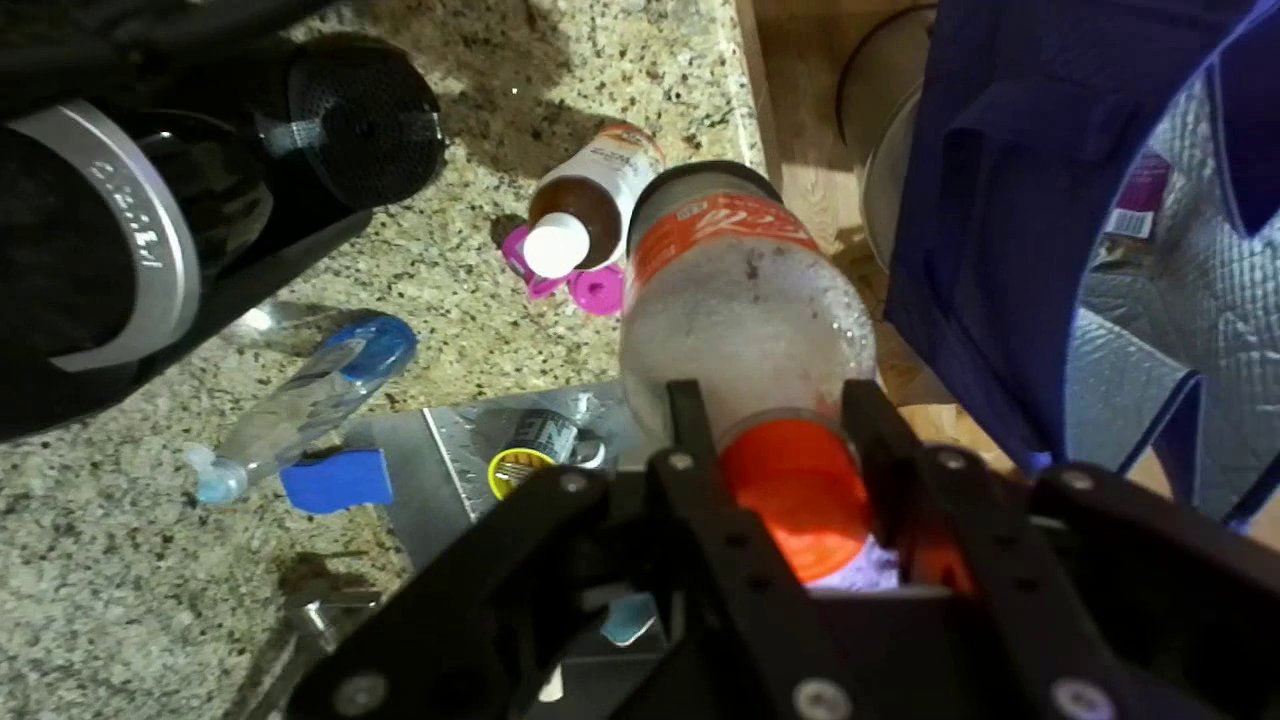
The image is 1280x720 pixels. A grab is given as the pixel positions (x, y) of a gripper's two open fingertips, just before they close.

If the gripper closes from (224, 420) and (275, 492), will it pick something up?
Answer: Yes

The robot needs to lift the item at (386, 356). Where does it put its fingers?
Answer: [[231, 412], [289, 491]]

